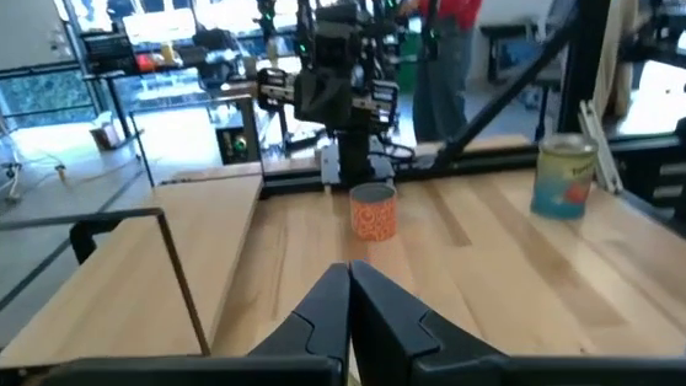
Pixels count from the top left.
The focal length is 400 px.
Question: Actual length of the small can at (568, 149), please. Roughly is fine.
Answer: Maybe 4 inches.

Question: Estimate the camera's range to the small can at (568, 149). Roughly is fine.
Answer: Roughly 20 inches from the viewpoint.

